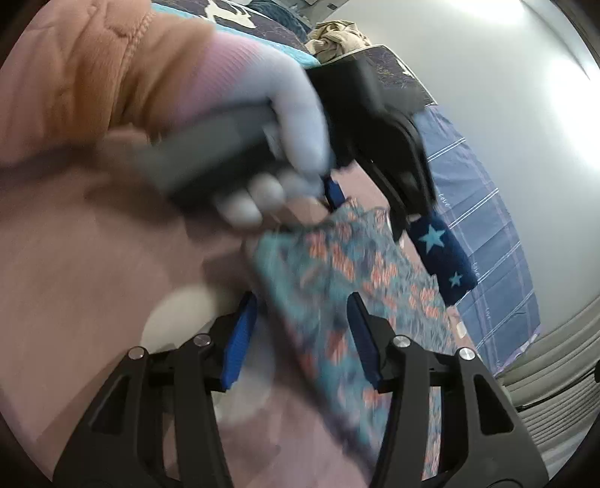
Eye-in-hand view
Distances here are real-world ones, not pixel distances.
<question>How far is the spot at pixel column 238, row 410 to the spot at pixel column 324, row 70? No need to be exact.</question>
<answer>16 cm.</answer>
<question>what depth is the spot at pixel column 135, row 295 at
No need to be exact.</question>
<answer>7 cm.</answer>
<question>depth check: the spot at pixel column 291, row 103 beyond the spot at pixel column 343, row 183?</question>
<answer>No.</answer>
